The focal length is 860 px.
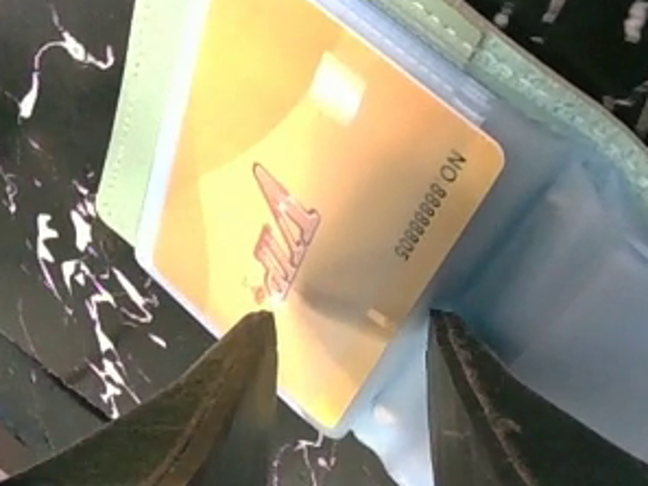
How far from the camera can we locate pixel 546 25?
111 millimetres

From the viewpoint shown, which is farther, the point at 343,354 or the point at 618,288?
the point at 343,354

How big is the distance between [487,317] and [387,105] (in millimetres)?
39

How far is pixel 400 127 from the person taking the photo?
12.7cm

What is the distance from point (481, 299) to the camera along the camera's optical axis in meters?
0.138

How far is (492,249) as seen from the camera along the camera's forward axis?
13.1cm

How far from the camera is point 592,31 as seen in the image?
10.8 centimetres

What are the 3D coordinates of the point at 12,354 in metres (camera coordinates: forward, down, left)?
(0.328, 0.042, 0.117)

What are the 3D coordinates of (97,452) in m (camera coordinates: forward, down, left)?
(0.087, 0.021, 0.023)

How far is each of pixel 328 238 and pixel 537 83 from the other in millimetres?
51

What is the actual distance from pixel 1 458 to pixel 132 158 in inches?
10.99

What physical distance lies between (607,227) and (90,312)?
17.8 centimetres

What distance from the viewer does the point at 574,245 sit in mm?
120

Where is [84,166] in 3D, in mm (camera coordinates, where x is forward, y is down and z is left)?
(210, -19, 58)

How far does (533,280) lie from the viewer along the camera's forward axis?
129 millimetres

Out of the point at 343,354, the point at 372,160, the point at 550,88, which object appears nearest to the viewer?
the point at 550,88

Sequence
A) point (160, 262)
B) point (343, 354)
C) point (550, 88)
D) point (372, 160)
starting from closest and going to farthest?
point (550, 88), point (372, 160), point (343, 354), point (160, 262)

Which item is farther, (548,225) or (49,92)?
(49,92)

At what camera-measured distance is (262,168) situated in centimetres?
15.2

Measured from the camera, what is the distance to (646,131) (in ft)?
0.363

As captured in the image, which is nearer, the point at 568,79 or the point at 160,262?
the point at 568,79

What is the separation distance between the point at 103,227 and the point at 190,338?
3.6cm
